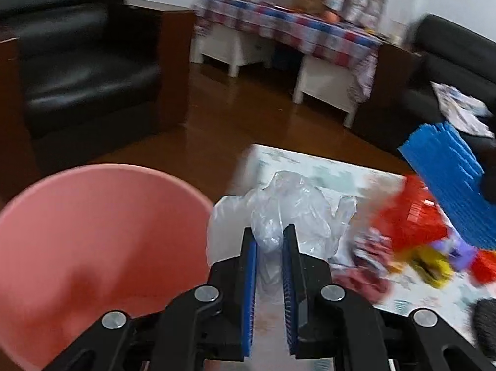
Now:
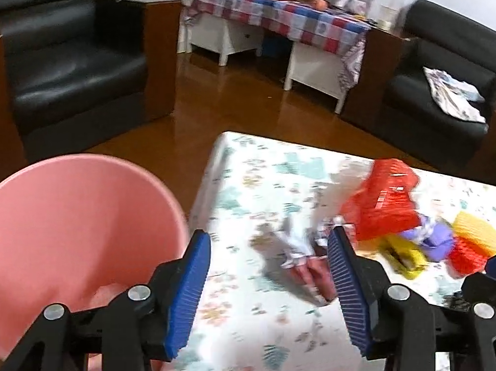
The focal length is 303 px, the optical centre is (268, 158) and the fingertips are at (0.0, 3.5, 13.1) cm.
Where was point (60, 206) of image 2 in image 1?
[88, 213]
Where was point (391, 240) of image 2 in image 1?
[421, 251]
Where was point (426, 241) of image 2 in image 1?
[454, 252]
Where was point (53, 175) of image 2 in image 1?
[82, 182]
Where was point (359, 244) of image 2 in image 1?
[393, 255]
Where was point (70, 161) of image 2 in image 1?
[101, 169]
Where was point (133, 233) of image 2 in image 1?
[162, 243]
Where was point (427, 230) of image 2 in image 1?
[452, 242]
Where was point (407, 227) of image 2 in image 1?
[436, 239]
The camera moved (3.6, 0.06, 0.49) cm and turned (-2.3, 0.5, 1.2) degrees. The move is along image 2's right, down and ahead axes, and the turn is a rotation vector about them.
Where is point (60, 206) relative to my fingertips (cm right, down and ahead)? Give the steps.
Match in image 1: (88, 213)
Lens distortion: too large to triangulate
Depth ~ 27.2 cm
Right of the camera ~ -22.8 cm
Down from the camera ~ 5.3 cm
From the fingertips = (right, down, depth) - fingertips = (-22.8, 5.3, 27.2) - (0.0, 3.5, 13.1) = (-22.8, 1.8, 14.1) cm
If I closed now, would that point be between the fingertips? no
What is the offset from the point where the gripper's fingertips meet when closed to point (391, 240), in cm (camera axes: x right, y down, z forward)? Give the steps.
Match in image 1: (421, 251)
Lens distortion: too large to triangulate
Depth ~ 29.4 cm
Right of the camera ~ 13.0 cm
Down from the camera ~ 8.7 cm
From the fingertips = (right, down, depth) - fingertips = (13.0, 8.7, 29.4) - (0.0, 3.5, 13.1) = (13.0, 5.2, 16.3) cm
If I closed now, would that point be between the fingertips? no
